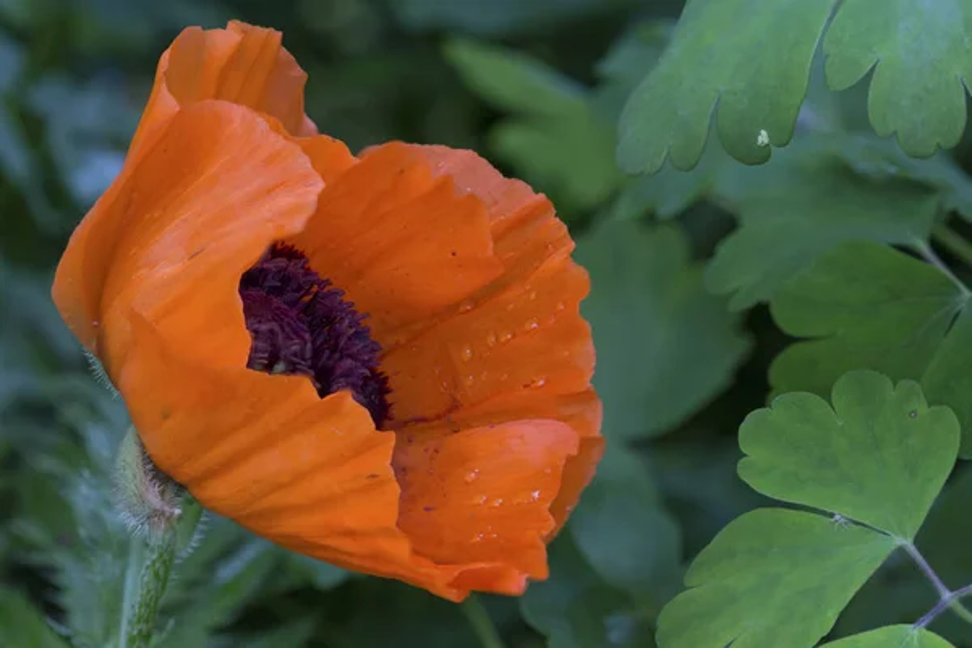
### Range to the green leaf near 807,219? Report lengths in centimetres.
38.3 centimeters or so.

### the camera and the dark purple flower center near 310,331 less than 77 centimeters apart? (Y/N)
Y

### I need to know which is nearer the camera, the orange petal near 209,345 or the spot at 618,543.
The orange petal near 209,345, it seems.

